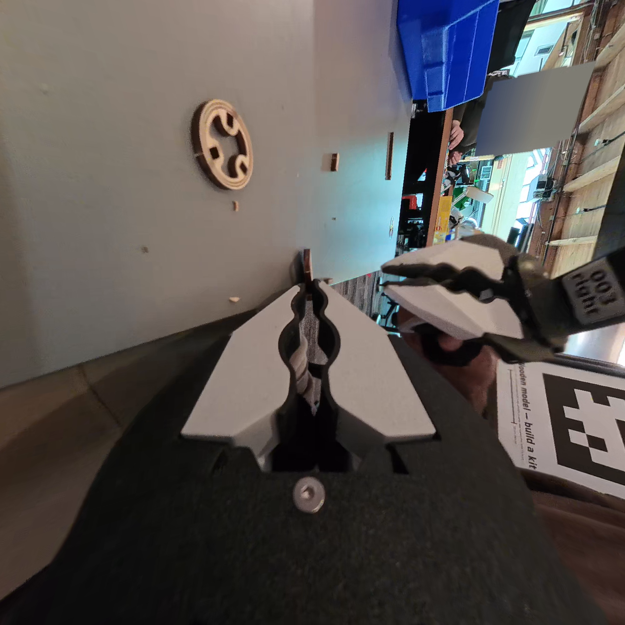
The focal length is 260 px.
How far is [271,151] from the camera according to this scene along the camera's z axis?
11.4cm

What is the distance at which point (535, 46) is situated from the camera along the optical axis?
4.991 metres

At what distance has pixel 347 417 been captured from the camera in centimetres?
6.9

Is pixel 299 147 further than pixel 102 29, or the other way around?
pixel 299 147

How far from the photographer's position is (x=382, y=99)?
26.9 centimetres

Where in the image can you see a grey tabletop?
(101, 169)

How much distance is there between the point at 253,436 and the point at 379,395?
0.035 metres

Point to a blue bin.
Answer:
(446, 50)

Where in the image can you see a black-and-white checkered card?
(588,436)

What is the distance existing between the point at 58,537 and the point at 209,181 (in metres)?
0.104

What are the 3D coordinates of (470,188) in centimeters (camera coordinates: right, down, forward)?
(147.7, -115.5, 245.1)

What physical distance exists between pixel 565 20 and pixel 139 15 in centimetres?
840.3

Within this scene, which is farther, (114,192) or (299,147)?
(299,147)

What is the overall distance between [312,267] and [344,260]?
0.068 m

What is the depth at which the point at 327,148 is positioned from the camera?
0.164 m

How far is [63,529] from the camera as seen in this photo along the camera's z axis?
64 millimetres

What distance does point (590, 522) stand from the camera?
222mm

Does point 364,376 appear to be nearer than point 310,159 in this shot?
Yes

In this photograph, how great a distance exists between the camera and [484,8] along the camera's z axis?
0.375 metres

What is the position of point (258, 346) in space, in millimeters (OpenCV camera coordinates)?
(-19, 12, 91)
